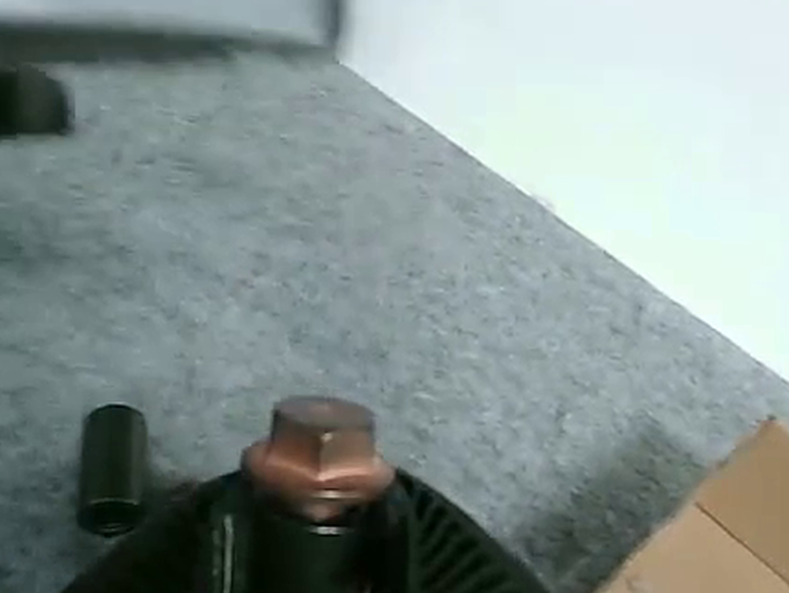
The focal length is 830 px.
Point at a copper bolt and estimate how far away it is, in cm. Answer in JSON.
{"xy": [322, 465], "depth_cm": 11.3}
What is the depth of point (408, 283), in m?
0.371
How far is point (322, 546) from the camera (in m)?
0.113
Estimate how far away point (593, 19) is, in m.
0.438
